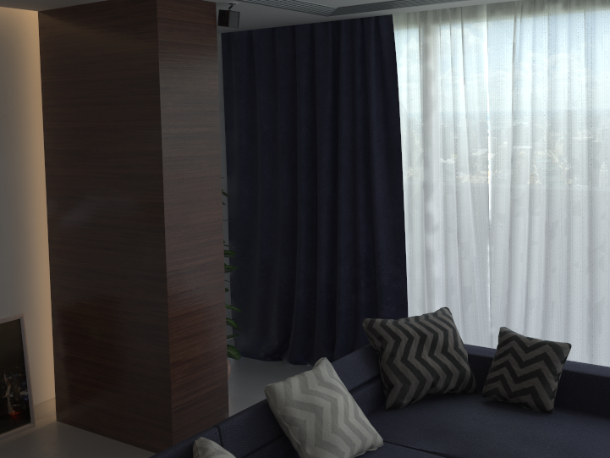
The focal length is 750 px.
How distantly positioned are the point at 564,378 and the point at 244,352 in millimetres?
2860

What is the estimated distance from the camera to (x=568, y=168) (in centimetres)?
443

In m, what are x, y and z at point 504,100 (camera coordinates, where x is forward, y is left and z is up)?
(4.63, -1.27, 0.81)

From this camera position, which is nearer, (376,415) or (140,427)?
(376,415)

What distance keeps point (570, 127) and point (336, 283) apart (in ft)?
6.81

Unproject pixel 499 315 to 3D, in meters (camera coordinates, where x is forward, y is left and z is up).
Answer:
(4.87, -1.27, -0.56)

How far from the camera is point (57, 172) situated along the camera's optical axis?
4.64 meters

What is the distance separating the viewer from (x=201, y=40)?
4.24m

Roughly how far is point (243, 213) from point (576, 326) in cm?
266

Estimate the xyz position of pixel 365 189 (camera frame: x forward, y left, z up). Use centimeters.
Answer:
(528, -43, 28)

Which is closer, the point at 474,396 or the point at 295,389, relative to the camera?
the point at 295,389

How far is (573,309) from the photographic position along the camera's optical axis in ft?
14.9

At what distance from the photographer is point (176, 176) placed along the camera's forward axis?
4168 millimetres

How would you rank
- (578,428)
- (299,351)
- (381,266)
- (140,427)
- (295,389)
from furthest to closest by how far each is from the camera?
(299,351)
(381,266)
(140,427)
(578,428)
(295,389)

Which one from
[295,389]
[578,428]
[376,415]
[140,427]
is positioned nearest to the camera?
[295,389]

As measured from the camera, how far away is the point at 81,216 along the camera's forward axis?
4544mm

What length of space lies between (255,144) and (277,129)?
275 millimetres

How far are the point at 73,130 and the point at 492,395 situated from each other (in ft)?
9.31

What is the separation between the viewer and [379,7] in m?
4.53

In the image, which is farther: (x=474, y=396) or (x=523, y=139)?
(x=523, y=139)

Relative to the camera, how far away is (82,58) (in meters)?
4.37

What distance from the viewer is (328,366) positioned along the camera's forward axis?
3655mm

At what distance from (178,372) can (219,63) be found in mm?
2609
